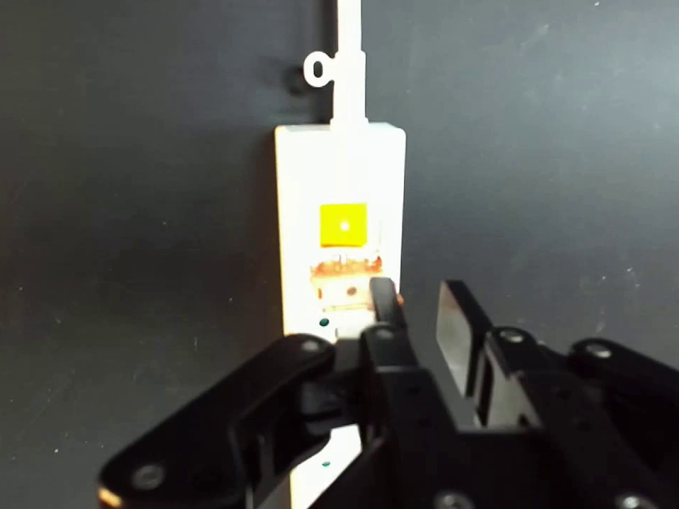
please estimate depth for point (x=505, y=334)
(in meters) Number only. 0.130
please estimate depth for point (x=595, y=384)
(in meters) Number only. 0.118
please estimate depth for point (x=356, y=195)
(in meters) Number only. 0.222
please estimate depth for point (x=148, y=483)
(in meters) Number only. 0.079
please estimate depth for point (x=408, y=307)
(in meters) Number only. 0.287
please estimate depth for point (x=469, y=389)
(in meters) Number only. 0.144
